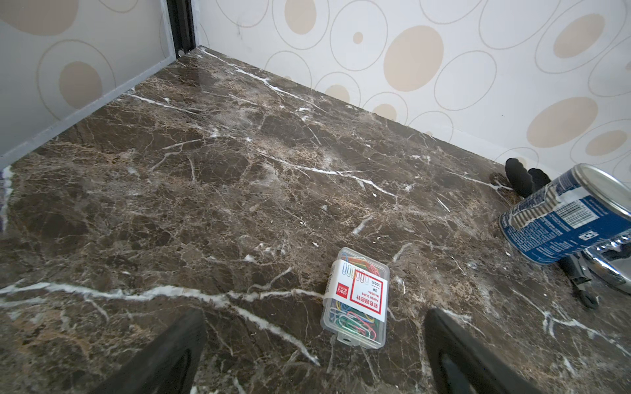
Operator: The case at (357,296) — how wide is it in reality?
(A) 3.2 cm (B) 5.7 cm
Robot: (B) 5.7 cm
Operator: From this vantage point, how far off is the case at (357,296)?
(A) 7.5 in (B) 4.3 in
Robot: (A) 7.5 in
